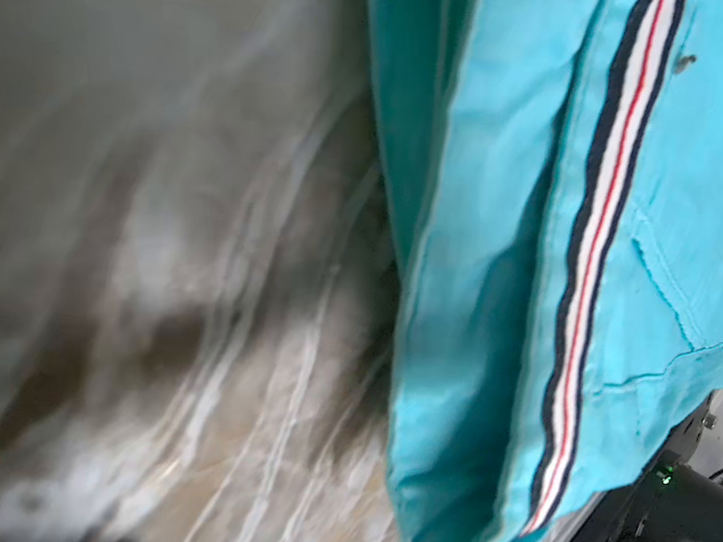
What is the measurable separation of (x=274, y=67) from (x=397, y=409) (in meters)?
0.061

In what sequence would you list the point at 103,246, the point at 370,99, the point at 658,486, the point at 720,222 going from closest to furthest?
the point at 103,246, the point at 370,99, the point at 720,222, the point at 658,486

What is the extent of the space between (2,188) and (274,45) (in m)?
0.039

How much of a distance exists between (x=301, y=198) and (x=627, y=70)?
0.212ft

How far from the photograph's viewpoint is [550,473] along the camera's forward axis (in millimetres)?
115

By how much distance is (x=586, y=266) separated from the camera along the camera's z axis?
0.108 m

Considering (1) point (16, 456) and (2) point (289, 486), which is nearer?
(1) point (16, 456)

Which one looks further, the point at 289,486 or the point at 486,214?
the point at 289,486

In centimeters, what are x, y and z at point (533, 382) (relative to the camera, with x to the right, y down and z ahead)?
(3.5, 2.1, 10.6)

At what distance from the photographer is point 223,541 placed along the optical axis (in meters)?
0.109

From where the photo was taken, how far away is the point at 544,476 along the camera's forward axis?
0.114 m

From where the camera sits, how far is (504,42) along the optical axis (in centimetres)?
7.9

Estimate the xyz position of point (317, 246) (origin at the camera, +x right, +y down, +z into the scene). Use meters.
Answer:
(-0.007, -0.004, 0.100)

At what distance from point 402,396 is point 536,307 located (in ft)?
0.099

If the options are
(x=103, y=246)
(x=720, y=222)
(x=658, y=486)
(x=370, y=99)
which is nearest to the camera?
(x=103, y=246)

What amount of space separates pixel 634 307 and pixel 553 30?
90 mm

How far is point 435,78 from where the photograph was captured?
0.278 ft

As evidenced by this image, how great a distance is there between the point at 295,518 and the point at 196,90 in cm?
8.6

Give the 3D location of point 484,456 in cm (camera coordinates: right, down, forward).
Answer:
(2.7, 3.7, 11.5)

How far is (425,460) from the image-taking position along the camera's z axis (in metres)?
0.112

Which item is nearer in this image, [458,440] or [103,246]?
[103,246]

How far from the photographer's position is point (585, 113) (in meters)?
0.094

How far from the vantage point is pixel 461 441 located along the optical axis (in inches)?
4.41
